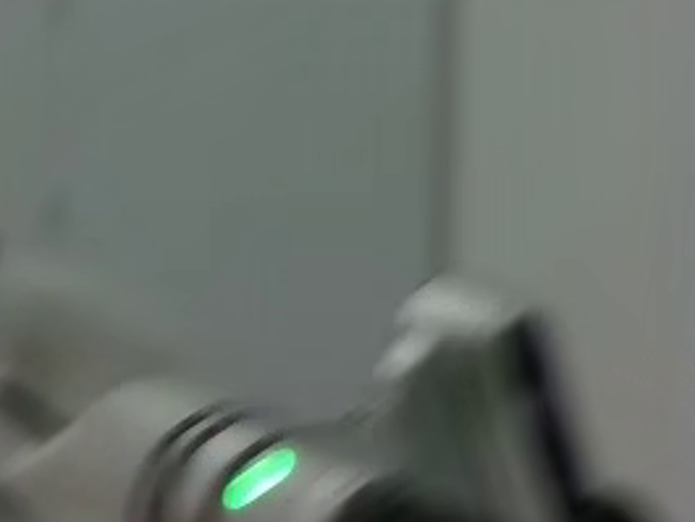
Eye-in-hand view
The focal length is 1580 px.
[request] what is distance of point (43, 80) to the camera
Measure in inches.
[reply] 58.4 in
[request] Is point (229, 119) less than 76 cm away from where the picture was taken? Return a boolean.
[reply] false
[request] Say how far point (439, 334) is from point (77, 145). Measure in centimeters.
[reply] 107.5 cm
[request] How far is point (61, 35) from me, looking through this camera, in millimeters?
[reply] 1483 mm
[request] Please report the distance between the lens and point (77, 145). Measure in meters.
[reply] 1.494 m
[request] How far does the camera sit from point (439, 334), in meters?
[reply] 0.466 m
